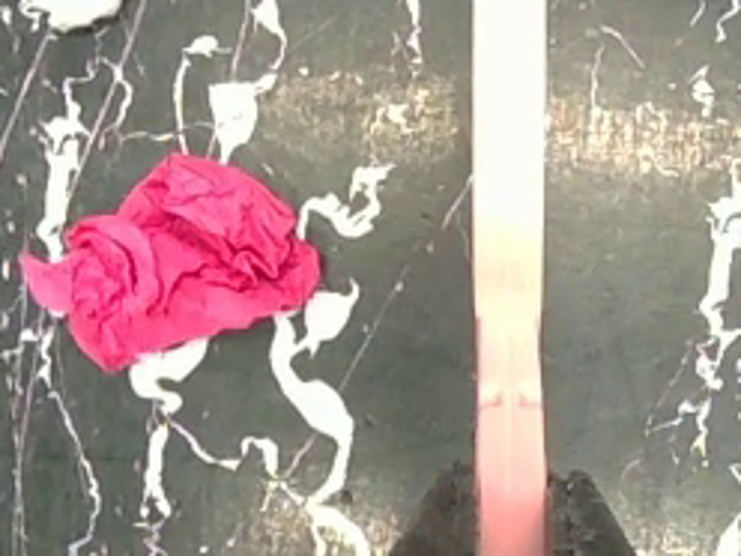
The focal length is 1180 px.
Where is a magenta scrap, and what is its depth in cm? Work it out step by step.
Position in the image: (171, 255)
Endpoints: (76, 343), (279, 200)
Span in the image = sqrt((279 - 76)^2 + (343 - 200)^2) = 248 px
True span: about 6.5 cm
Distance = focal length * true span / span in the image = 1180 * 6.5 / 248 = 30.9 cm
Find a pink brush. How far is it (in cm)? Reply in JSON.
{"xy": [515, 156], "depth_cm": 15.2}
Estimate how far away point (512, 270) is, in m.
0.152
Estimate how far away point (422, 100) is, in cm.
33.3
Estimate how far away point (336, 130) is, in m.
0.332
